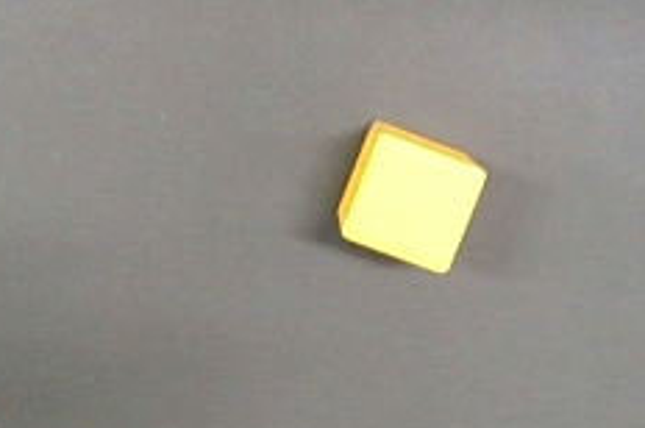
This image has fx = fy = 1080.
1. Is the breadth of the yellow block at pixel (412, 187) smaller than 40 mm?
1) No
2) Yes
1) No
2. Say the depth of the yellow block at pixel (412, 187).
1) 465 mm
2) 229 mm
1) 465 mm
